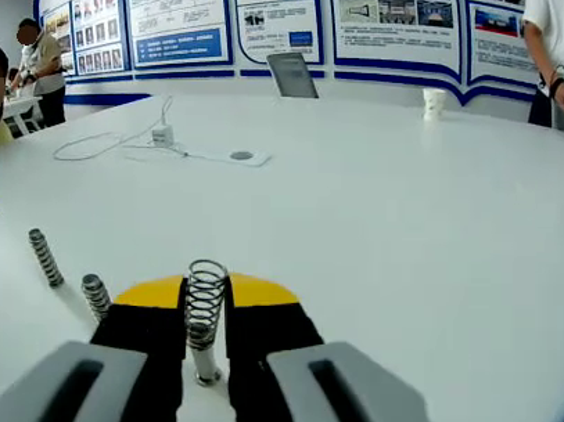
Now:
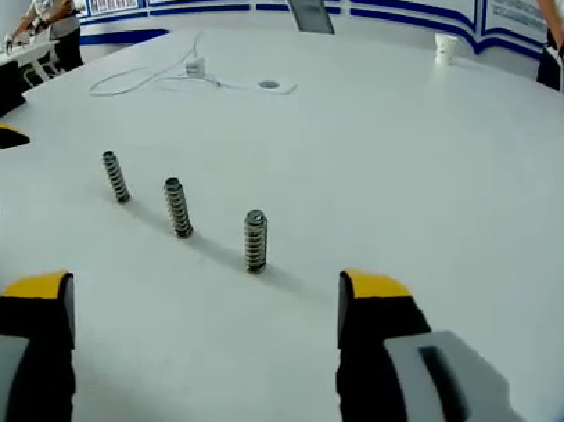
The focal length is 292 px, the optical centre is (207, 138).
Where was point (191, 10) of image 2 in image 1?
[176, 75]
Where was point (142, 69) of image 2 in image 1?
[110, 135]
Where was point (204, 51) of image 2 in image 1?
[172, 119]
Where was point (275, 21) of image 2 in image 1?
[256, 86]
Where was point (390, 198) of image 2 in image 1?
[373, 291]
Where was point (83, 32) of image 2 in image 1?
[68, 91]
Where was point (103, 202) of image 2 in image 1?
[33, 288]
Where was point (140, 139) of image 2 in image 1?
[89, 213]
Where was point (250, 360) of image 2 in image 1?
out of view
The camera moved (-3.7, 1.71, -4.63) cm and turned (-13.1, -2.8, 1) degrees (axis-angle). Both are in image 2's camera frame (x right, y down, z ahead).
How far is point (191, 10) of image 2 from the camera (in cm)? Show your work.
Same point in image 1: (176, 75)
Lens distortion: too large to triangulate
Depth ≈ 260.4 cm
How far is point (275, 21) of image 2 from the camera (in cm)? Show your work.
Same point in image 1: (256, 86)
Lens distortion: too large to triangulate
Depth ≈ 220.0 cm
